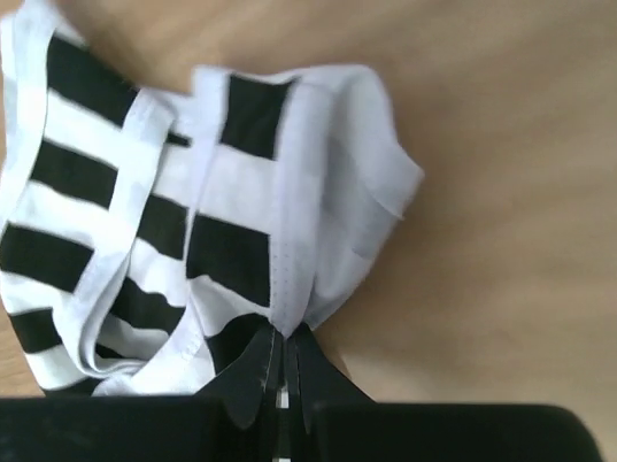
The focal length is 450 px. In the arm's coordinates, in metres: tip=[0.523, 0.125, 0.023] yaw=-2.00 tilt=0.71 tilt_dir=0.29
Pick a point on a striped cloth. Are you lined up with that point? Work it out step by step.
Striped cloth: at (168, 223)
Spot straight below the gripper: (289, 326)
Gap right in the picture ≈ -0.042 m
Gap up in the picture ≈ 0.032 m
Picture right, in the arm's axes = (cos(yaw), sin(yaw)) = (cos(-2.00), sin(-2.00)) = (-0.416, -0.909)
Picture up, in the arm's axes = (-sin(yaw), cos(yaw)) = (0.909, -0.416)
Move = gap right × picture right + gap up × picture up = -0.042 × (-0.416, -0.909) + 0.032 × (0.909, -0.416) = (0.047, 0.025) m
Target = tip + move = (0.523, 0.125) + (0.047, 0.025) = (0.570, 0.150) m
Distance to move = √(0.047² + 0.025²) = 0.053 m
Lined up (within 0.02 m)? 0.053 ≥ 0.02, so no
